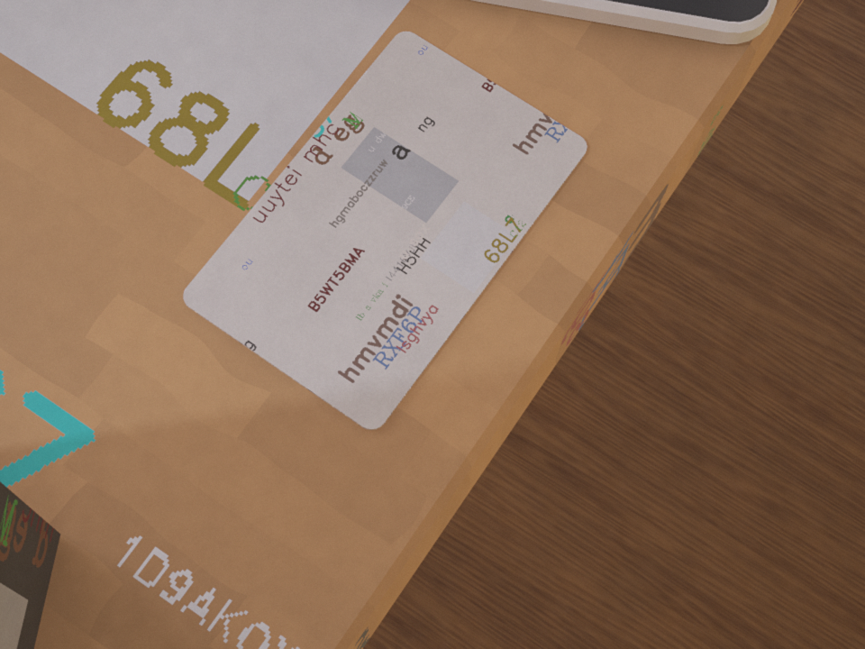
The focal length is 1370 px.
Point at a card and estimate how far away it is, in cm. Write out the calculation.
Pixel: (386, 228)
Endpoints: (276, 367), (490, 80)
Size in pixels = sqrt((490 - 276)^2 + (367 - 80)^2) = 358 px
Physical size ≈ 8.6 cm
Depth = focal length * physical size / size in pixels = 1370 * 8.6 / 358 = 32.9 cm
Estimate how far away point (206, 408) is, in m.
0.295
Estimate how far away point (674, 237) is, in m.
1.060
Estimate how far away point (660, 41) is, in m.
0.329
